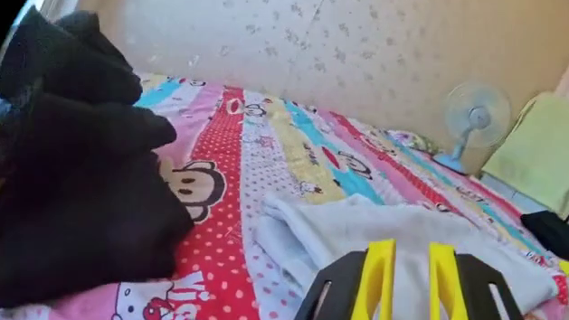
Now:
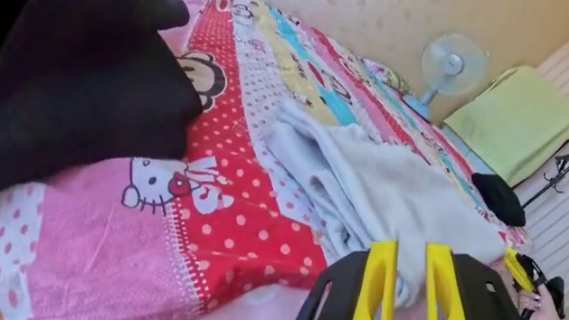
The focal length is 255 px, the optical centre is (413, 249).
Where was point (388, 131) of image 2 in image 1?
[416, 196]
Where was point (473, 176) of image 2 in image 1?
[522, 218]
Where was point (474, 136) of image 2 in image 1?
[516, 177]
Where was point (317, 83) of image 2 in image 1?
[330, 167]
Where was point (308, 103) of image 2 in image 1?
[317, 190]
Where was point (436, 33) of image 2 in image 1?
[448, 87]
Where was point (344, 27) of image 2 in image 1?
[359, 105]
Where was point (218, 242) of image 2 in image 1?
out of view
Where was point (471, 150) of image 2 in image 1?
[517, 191]
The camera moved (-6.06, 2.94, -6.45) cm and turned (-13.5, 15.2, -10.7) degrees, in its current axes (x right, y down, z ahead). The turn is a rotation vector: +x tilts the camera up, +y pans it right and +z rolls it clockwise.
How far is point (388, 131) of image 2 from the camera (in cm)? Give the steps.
Match in image 1: (416, 196)
Lens distortion: too large to triangulate
Depth by eye ~ 76.5 cm
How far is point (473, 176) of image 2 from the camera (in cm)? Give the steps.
Match in image 1: (522, 218)
Lens distortion: too large to triangulate
Depth by eye ~ 125.6 cm
